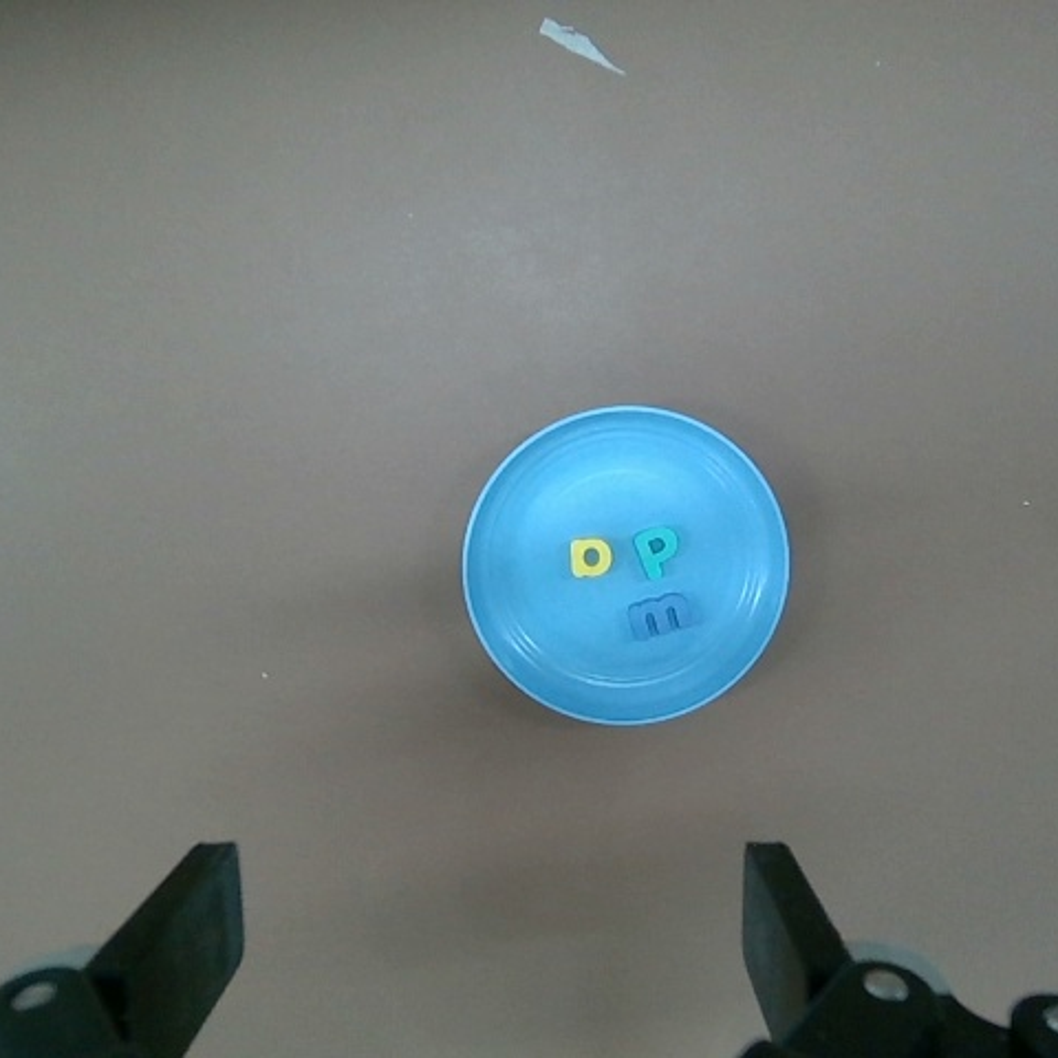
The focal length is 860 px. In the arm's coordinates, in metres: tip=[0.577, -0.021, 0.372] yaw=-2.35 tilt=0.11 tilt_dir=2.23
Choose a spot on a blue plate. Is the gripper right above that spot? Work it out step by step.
Blue plate: pixel (627, 538)
Going straight down, the gripper lands at: (540, 518)
Offset right in the image ~ 0.053 m
Offset up in the image ~ -0.014 m
Image right, in the arm's axes = (cos(yaw), sin(yaw)) = (cos(-2.35), sin(-2.35)) = (-0.703, -0.711)
Image up, in the arm's axes = (-sin(yaw), cos(yaw)) = (0.711, -0.703)
Move = offset right * image right + offset up * image up = 0.053 * (-0.703, -0.711) + (-0.014) * (0.711, -0.703) = (-0.047, -0.028) m
Goal = tip + move = (0.577, -0.021) + (-0.047, -0.028) = (0.530, -0.049) m
Length of the move = sqrt((-0.047)**2 + (-0.028)**2) = 0.055 m
Lined up (within 0.02 m)? 0.055 >= 0.02, so no
